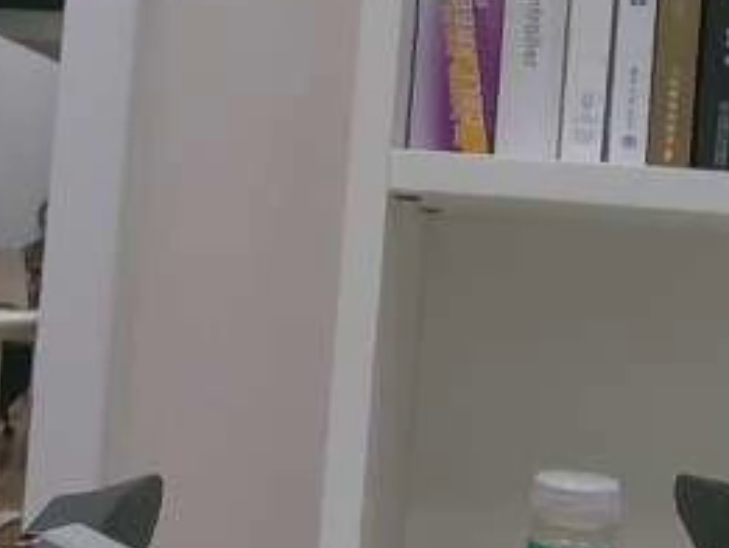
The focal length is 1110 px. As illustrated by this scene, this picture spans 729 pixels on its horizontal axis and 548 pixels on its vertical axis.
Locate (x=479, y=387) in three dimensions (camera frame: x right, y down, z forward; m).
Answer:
(0.074, 0.073, 0.714)

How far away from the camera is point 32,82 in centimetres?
608.9

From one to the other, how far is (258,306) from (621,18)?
0.330 meters

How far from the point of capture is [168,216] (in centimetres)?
75.2

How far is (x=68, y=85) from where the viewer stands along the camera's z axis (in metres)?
0.745

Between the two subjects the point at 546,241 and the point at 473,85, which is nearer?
the point at 473,85

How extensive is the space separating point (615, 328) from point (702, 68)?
229 mm

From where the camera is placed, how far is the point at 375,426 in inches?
20.01

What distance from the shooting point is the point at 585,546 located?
0.491 metres

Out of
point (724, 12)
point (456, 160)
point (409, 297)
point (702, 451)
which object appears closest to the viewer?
point (456, 160)

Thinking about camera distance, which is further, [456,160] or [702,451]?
[702,451]

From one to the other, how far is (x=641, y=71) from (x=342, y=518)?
24.9cm

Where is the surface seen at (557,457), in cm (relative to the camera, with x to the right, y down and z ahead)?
(12.4, 11.7, 70.8)

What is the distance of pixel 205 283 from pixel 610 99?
334mm

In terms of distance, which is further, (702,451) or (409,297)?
(702,451)

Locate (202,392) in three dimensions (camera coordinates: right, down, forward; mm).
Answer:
(-111, 81, 751)

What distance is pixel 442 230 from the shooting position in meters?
0.713

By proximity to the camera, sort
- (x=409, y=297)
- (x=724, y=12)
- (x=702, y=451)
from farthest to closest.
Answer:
1. (x=702, y=451)
2. (x=409, y=297)
3. (x=724, y=12)

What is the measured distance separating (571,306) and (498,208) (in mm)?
168

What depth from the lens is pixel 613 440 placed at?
704 millimetres

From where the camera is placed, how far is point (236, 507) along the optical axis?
2.457 ft

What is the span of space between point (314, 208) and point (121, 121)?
0.471 ft

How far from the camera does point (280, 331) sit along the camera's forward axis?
2.433 ft
